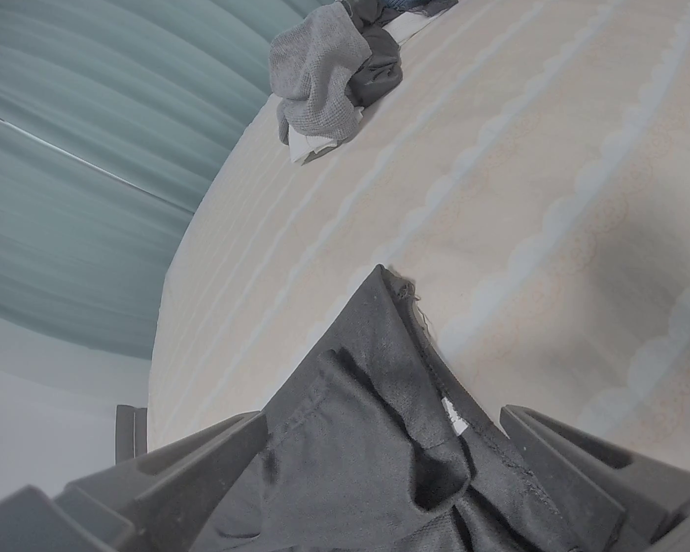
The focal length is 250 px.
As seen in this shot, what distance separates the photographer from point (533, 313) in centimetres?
10.1

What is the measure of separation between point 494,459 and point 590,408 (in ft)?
0.164

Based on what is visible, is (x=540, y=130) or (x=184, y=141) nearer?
(x=540, y=130)

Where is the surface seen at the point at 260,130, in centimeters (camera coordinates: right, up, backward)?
(-26.5, 44.2, -71.4)

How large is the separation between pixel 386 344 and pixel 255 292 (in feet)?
0.704

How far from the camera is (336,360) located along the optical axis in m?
0.170

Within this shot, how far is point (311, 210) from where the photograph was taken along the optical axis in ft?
0.917

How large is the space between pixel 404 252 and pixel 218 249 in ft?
1.642

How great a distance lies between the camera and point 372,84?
0.252m

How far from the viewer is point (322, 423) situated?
0.555 feet

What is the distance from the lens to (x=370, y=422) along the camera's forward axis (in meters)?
0.142

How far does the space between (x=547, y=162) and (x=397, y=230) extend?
0.109m

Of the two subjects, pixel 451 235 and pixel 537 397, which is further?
pixel 451 235

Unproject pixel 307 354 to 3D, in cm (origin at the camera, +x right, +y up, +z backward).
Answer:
(-3.0, -6.2, -19.8)

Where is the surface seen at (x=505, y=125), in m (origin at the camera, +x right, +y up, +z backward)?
(0.108, 0.106, -0.140)

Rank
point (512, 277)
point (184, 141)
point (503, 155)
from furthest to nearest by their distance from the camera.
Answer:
point (184, 141), point (503, 155), point (512, 277)

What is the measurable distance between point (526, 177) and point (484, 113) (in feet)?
0.242

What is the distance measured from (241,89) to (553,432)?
157.6cm

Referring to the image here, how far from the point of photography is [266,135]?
2.048 ft

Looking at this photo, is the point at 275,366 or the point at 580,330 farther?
the point at 275,366

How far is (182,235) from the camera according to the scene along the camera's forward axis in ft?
4.950

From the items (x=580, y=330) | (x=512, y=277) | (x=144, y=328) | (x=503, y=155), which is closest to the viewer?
(x=580, y=330)

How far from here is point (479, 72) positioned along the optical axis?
0.567 feet
